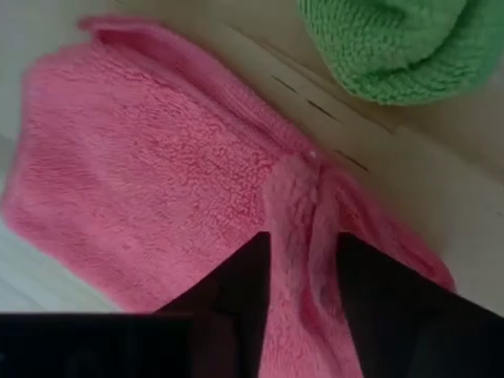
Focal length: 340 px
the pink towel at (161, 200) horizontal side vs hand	left
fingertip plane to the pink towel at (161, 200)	1.8 in
